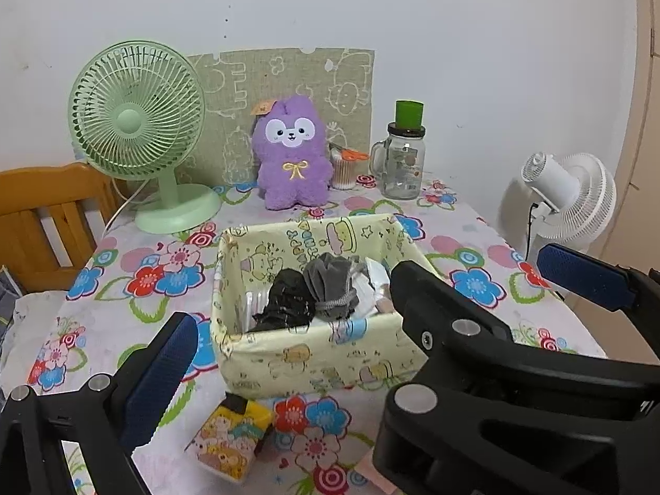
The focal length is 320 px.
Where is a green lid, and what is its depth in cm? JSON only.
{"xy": [409, 115], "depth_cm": 53.9}
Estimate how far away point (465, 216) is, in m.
0.557
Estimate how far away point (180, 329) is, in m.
0.097
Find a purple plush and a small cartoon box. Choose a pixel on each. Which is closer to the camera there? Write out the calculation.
Purple plush: at (292, 154), depth ≈ 55.3 cm
Small cartoon box: at (230, 436), depth ≈ 20.9 cm
Comparison: 20.9 < 55.3
Closer to the camera: small cartoon box
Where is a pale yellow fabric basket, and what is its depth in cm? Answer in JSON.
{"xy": [318, 352], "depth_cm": 22.8}
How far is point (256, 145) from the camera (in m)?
0.577
